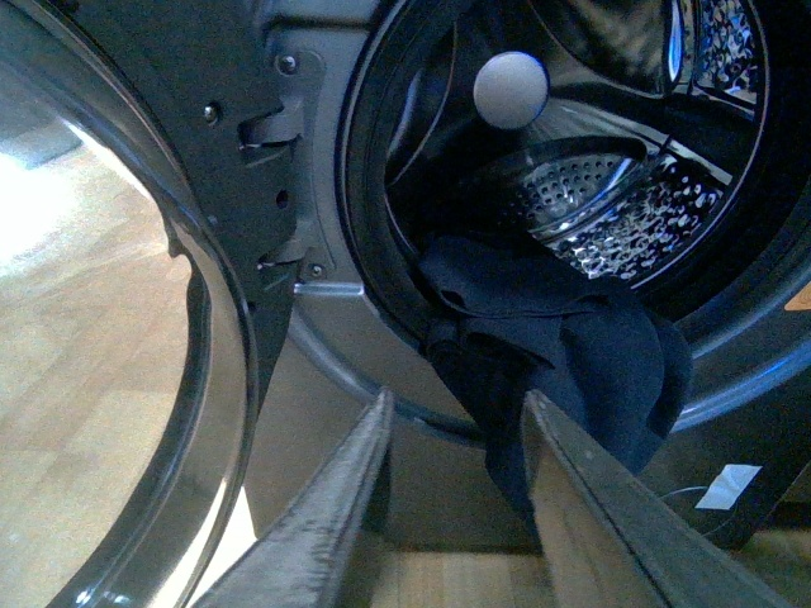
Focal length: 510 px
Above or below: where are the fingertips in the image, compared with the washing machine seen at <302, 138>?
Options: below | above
below
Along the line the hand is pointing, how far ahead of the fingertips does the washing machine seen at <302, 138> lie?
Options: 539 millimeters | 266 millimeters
266 millimeters
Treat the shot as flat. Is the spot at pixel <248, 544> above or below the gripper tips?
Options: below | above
below
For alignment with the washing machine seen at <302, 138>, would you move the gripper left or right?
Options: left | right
left
